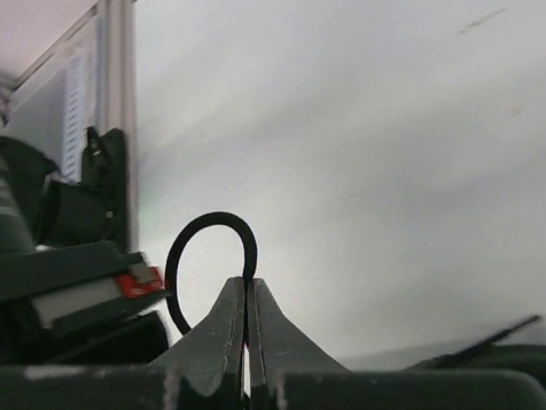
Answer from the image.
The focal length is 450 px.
- is the surface at [537, 180] nearer to camera compared to the surface at [449, 76]
- yes
- Determine whether the surface at [201, 145] is located at a distance greater than 7 in from the camera.
- yes
- Along the viewing direction, how far away is the surface at [163, 138]?
- approx. 16.9 in
- For the log: distance between the surface at [449, 76] and the surface at [163, 138]?
- approx. 10.2 in
